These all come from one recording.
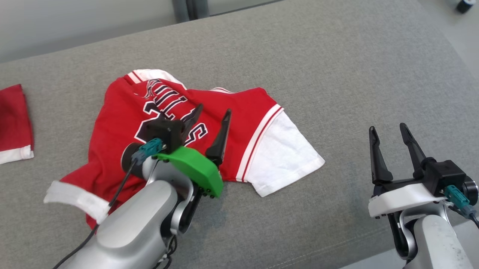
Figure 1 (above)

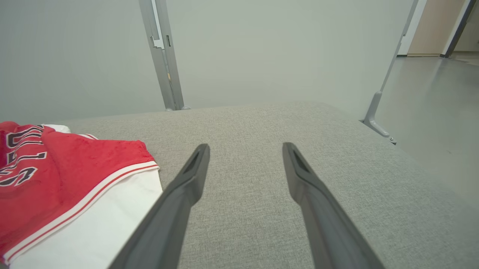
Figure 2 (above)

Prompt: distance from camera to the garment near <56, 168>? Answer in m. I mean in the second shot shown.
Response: 0.23 m.

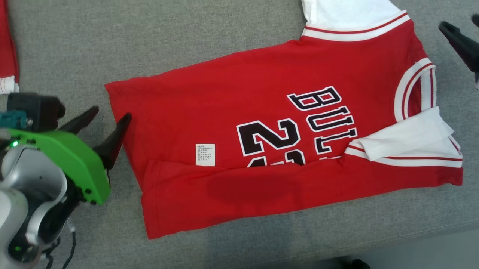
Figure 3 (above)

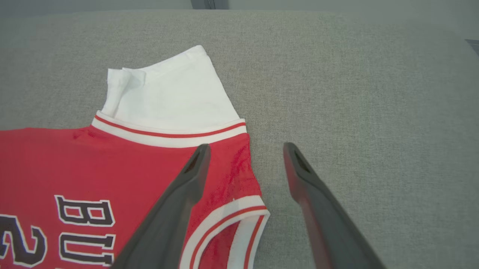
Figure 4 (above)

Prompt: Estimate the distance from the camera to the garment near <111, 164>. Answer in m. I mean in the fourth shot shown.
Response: 0.19 m.

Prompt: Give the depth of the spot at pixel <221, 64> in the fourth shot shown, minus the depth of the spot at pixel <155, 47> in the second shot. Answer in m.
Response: -0.40 m.

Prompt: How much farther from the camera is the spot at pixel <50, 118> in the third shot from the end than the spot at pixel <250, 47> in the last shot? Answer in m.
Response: 0.44 m.

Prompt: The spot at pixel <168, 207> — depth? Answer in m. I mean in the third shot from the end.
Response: 0.07 m.

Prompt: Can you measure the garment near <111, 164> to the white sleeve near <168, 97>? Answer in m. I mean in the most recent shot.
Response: 0.09 m.

